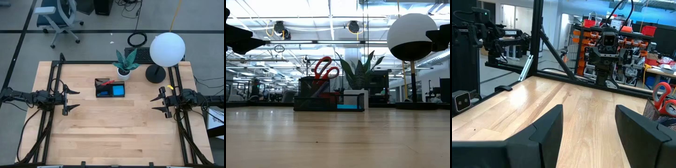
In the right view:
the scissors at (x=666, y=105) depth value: 12.4 in
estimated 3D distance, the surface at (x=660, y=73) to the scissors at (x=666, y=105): 83.0 in
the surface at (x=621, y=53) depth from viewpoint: 21.0 in
